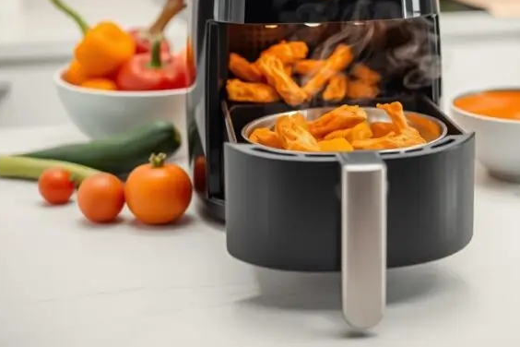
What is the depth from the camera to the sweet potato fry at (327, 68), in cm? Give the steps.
Opposite edges: (305, 91), (351, 48)
True size across the line of sight ≈ 7.0 cm
Apparent size = √((351 - 305)² + (91 - 48)²) = 63 px
Focal length ≈ 1090 px
Depth = focal length · true size / apparent size = 1090 · 7.0 / 63 = 121.1 cm
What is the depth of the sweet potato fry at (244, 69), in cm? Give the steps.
Opposite edges: (229, 60), (264, 80)
True size across the line of sight ≈ 4.4 cm
Apparent size = √((264 - 229)² + (80 - 60)²) = 40 px
Depth = focal length · true size / apparent size = 1090 · 4.4 / 40 = 119.9 cm
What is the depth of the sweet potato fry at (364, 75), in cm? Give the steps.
Opposite edges: (352, 66), (379, 83)
True size across the line of sight ≈ 3.5 cm
Apparent size = √((379 - 352)² + (83 - 66)²) = 32 px
Depth = focal length · true size / apparent size = 1090 · 3.5 / 32 = 119.2 cm
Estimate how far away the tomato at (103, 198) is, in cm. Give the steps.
Opposite edges: (100, 172), (100, 223)
True size across the line of sight ≈ 5.4 cm
Apparent size = 223 - 172 = 51 px
Depth = focal length · true size / apparent size = 1090 · 5.4 / 51 = 115.4 cm
